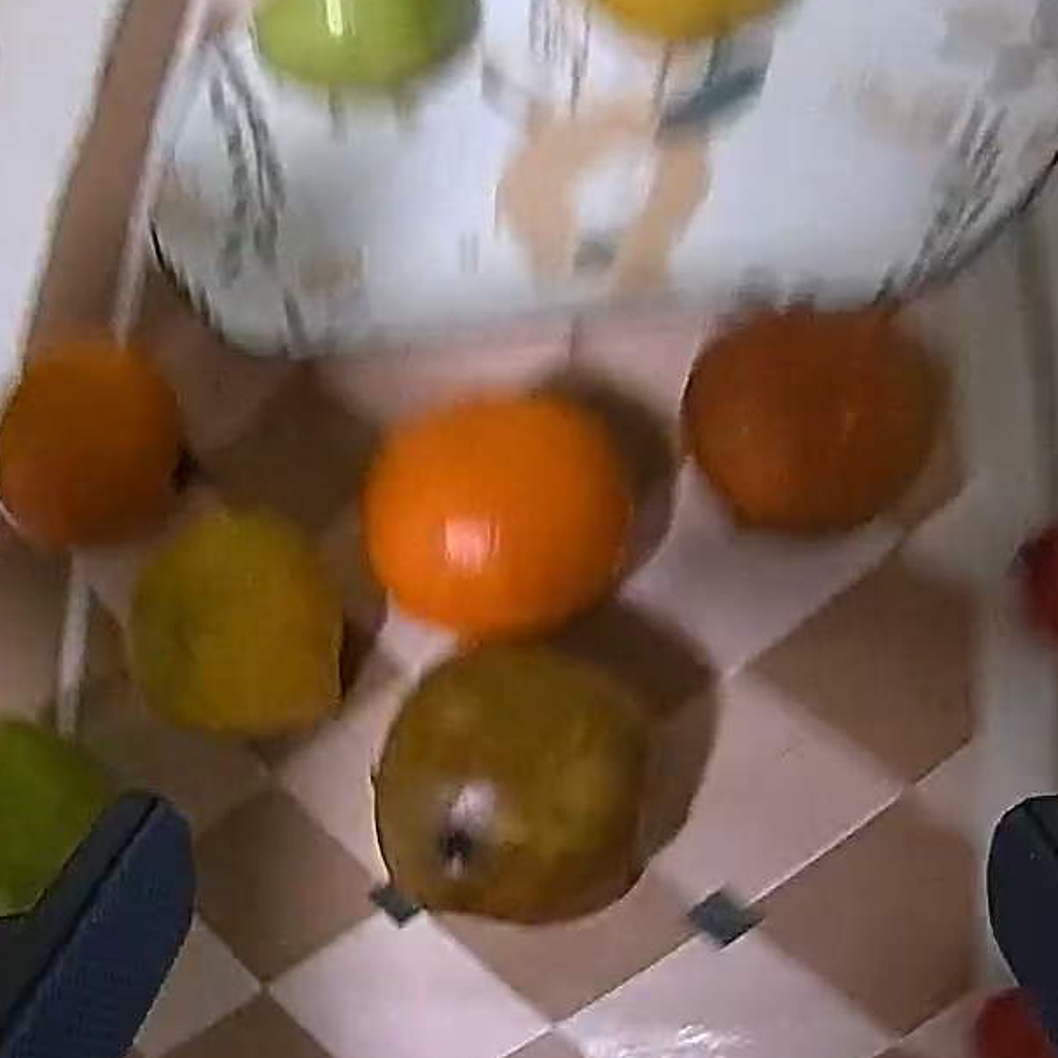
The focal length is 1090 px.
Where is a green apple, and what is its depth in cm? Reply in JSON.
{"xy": [357, 6], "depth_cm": 29.0}
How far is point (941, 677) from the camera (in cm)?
24.5
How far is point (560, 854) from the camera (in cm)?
21.3
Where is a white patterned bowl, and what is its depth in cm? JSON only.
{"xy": [840, 180], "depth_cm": 27.6}
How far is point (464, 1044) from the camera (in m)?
0.251
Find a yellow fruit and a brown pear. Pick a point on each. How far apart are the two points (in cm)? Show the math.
Yellow fruit: pixel (235, 621), depth ≈ 24.8 cm
Brown pear: pixel (518, 782), depth ≈ 21.1 cm
Difference in the image plane ≈ 7.5 cm
Depth difference = 24.8 - 21.1 = 3.7 cm
Straight-line distance = sqrt(difference in the image plane^2 + depth difference^2) = sqrt(7.5^2 + 3.7^2) = 8.4 cm
